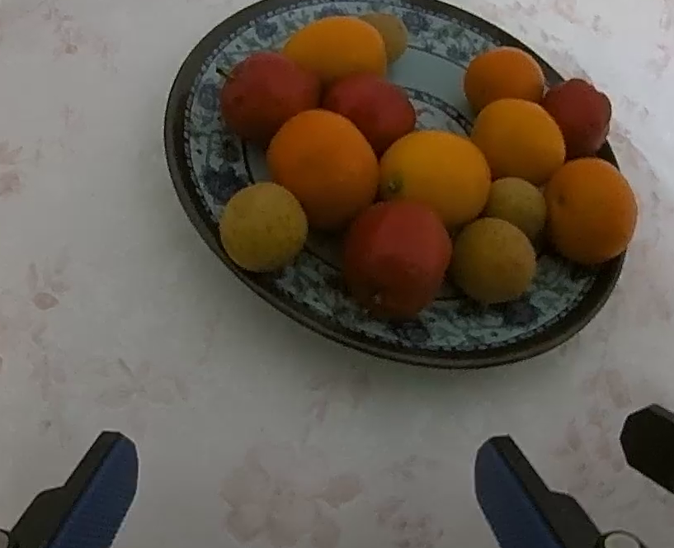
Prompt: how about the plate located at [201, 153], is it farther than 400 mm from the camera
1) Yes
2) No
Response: 2) No

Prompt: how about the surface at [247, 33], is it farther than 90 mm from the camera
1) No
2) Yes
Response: 2) Yes

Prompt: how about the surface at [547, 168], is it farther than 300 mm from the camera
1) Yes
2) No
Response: 2) No

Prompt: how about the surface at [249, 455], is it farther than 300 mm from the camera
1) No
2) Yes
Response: 1) No

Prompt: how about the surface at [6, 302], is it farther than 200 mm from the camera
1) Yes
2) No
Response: 2) No

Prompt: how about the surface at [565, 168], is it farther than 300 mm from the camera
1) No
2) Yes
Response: 1) No

